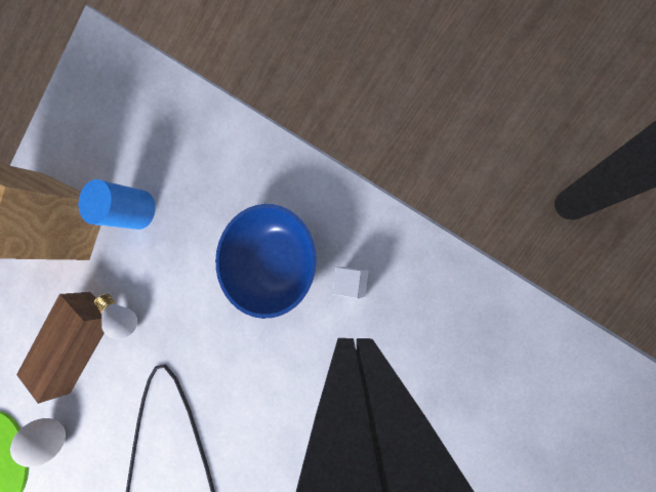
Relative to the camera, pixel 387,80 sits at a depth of one hundred twenty-four centimetres.
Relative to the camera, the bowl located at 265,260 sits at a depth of twenty-eight centimetres.
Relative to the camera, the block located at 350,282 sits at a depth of twenty-four centimetres.
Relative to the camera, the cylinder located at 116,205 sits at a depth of twenty-nine centimetres.
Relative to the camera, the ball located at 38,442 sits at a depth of thirty-two centimetres.
